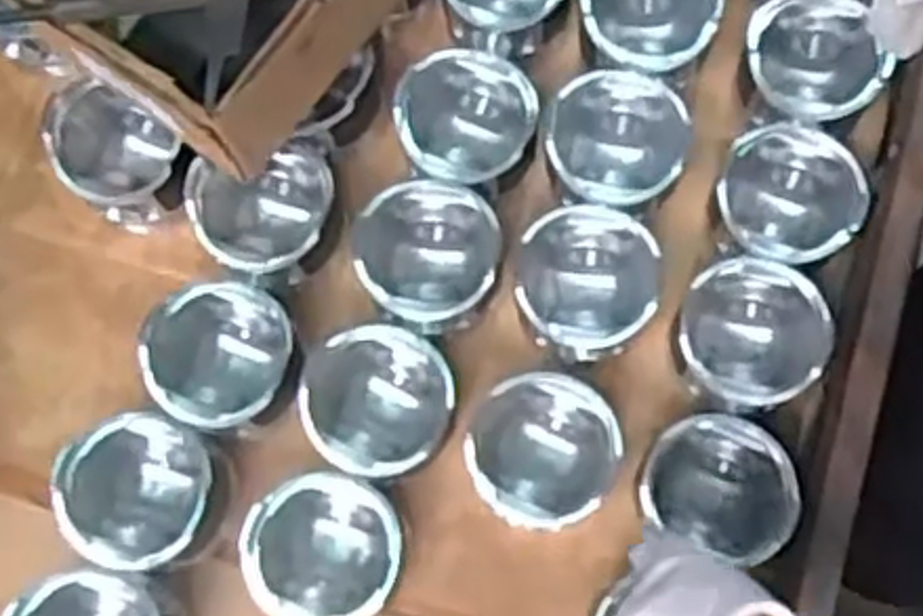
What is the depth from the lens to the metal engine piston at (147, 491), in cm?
69.9
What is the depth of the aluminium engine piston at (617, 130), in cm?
76.1
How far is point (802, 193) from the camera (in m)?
0.712
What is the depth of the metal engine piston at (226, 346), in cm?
72.8
